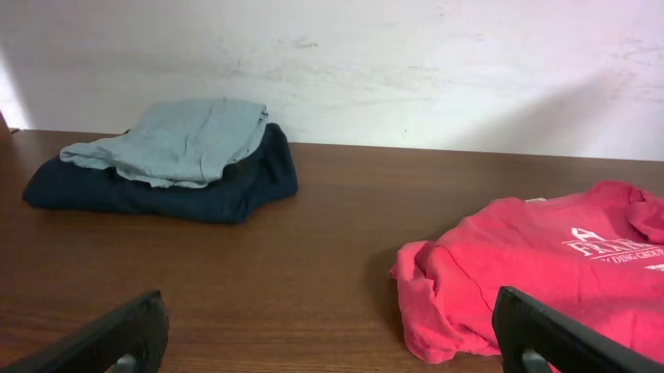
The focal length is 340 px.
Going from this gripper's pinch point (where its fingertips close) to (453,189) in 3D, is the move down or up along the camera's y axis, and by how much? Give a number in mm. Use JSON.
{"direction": "up", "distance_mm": 31}

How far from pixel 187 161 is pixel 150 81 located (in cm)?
26.8

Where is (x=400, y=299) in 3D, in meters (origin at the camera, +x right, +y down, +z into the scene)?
(0.058, 0.095, 0.284)

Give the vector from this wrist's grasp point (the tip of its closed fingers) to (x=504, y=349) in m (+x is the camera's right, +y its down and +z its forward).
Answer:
(0.047, 0.010, -0.006)

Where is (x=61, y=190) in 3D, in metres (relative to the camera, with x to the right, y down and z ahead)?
(-0.320, 0.004, 0.394)

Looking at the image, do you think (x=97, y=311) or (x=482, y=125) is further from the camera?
(x=482, y=125)

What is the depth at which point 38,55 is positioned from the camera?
0.56 meters

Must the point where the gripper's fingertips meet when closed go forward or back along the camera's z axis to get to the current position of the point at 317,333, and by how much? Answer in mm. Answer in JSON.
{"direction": "forward", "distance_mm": 186}

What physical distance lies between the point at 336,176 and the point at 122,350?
45.2 cm

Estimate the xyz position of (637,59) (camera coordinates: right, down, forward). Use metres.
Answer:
(0.502, -0.210, 0.549)

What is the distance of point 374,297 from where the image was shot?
31.7 cm

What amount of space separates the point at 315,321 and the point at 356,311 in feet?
0.12

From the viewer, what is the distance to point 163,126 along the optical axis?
1.445ft

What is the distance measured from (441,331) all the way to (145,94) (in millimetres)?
595

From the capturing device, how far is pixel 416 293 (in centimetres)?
27.6

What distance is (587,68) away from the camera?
0.56m

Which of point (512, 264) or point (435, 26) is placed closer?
point (512, 264)

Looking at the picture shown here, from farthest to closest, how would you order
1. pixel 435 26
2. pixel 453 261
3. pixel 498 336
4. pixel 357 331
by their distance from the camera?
pixel 435 26 > pixel 453 261 > pixel 357 331 > pixel 498 336

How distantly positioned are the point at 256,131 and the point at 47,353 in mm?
450

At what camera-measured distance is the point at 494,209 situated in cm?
42.2

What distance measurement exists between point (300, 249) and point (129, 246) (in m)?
0.18

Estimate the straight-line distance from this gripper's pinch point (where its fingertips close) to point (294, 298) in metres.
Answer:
0.23

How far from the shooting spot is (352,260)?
360mm

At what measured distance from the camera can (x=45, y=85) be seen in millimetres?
582

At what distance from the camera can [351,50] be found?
54.7 cm

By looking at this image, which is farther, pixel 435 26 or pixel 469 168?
pixel 469 168

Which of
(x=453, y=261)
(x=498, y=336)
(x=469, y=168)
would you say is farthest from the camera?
(x=469, y=168)
